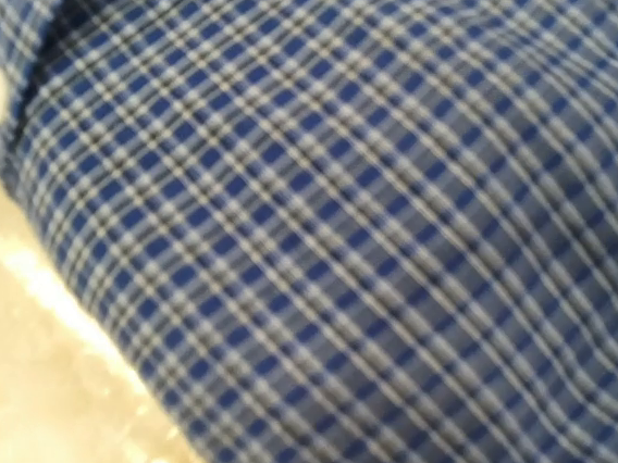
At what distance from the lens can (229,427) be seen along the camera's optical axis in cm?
9.5

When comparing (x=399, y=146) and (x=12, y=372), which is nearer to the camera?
(x=399, y=146)

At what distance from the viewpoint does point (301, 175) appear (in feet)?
0.327

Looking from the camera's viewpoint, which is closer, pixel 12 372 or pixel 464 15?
pixel 464 15

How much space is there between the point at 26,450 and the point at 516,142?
13.7 centimetres

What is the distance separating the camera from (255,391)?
0.307ft

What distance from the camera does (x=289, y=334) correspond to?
9.4cm

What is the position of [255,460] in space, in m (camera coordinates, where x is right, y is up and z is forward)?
(-0.010, -0.041, 0.094)

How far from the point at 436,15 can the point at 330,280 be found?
0.179 feet

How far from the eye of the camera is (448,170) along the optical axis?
0.313 feet

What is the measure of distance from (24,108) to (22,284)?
4.9 centimetres

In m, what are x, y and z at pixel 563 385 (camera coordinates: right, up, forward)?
(0.047, -0.028, 0.094)

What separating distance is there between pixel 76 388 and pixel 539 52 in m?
0.130

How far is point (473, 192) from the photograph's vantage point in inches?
3.71

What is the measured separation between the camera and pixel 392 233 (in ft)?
0.312

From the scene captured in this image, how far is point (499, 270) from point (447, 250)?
10 mm

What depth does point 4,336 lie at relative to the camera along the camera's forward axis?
134 mm

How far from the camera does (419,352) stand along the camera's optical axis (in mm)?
92

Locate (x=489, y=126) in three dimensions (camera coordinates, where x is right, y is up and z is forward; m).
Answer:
(0.032, 0.019, 0.095)
